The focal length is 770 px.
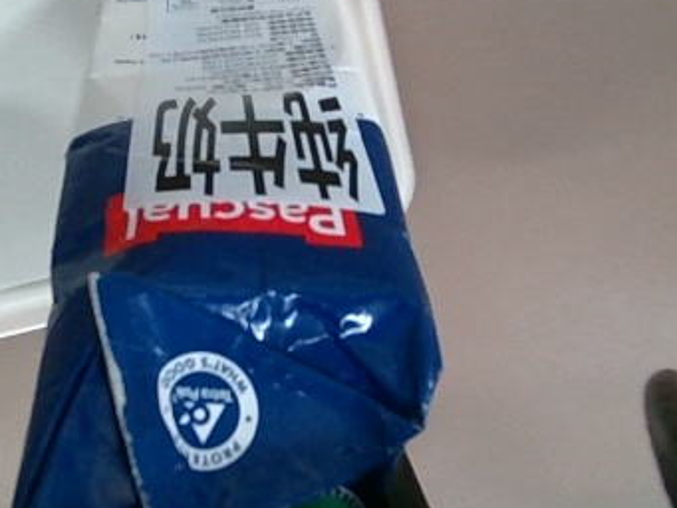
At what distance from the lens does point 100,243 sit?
125 millimetres

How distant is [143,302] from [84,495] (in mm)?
28

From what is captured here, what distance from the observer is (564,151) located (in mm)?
342

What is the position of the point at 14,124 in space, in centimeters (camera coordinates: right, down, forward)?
(-13.0, -5.2, 29.9)

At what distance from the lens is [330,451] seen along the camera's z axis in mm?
118

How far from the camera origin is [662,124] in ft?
1.11

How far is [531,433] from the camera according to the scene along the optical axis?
1.536 feet

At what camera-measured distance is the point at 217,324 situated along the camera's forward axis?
11.5cm

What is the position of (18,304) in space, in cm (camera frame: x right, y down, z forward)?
(-14.9, 2.3, 35.3)

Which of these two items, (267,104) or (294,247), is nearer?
(294,247)

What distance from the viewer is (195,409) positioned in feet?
0.37

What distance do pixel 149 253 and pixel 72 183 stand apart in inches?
1.32

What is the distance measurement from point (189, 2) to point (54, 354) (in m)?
0.14

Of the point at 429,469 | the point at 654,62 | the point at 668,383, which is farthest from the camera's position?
the point at 429,469

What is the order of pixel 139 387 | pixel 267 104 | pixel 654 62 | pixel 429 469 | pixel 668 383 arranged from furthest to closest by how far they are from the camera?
pixel 429 469 → pixel 654 62 → pixel 267 104 → pixel 668 383 → pixel 139 387

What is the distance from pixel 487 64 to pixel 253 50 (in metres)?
0.15

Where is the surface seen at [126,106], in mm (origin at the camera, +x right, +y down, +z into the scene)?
(-46, -32, 163)

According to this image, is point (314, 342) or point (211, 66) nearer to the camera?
point (314, 342)

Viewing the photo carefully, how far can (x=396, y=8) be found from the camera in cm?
29.1

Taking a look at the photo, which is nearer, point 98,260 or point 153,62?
point 98,260

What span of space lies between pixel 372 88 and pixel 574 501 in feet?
1.13

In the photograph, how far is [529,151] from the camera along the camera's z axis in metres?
0.34

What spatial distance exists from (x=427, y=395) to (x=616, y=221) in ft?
0.91
